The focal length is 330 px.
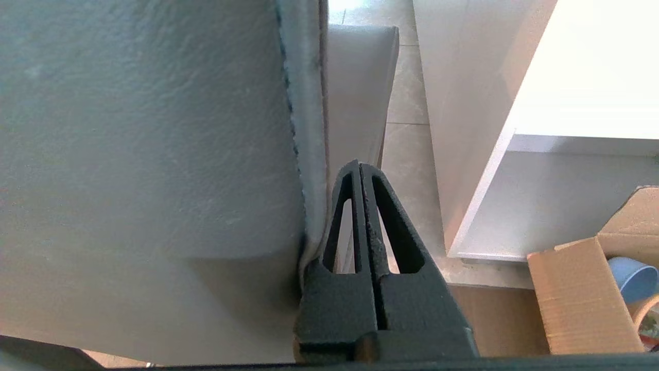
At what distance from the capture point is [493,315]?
0.705 m

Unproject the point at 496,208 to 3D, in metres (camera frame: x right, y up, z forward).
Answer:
(0.371, -0.052, 0.749)

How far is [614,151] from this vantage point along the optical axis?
79.7 centimetres

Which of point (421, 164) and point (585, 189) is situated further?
point (421, 164)

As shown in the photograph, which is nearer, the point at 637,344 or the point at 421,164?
the point at 637,344

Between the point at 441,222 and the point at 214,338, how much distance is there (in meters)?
0.784

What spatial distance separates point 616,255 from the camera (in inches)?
22.96

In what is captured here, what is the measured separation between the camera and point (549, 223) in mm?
711

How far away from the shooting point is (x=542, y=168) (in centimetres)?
80.2

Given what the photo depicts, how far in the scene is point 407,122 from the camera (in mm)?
1088

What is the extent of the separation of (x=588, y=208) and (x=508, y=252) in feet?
0.716

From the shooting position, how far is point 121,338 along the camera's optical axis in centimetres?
13.7

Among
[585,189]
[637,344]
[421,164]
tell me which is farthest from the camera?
[421,164]

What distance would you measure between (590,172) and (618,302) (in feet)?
1.180

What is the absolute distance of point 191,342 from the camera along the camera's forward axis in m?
0.125

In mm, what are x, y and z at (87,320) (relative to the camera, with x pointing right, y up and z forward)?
(-98, -54, 130)

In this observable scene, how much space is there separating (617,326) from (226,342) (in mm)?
653

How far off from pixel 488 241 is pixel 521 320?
0.180 metres

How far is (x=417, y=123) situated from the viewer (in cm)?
108.3

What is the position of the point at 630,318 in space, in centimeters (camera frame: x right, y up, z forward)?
(46.6, -20.8, 51.5)

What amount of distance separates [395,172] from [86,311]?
887mm

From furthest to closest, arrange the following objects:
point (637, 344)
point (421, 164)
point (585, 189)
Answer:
1. point (421, 164)
2. point (585, 189)
3. point (637, 344)
